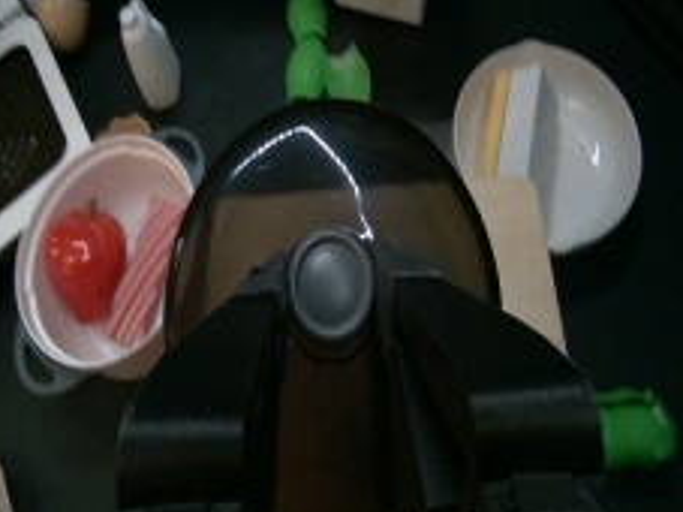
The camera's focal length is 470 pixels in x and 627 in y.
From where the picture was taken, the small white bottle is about 34.9 centimetres away.
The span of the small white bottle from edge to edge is 3.2 centimetres.
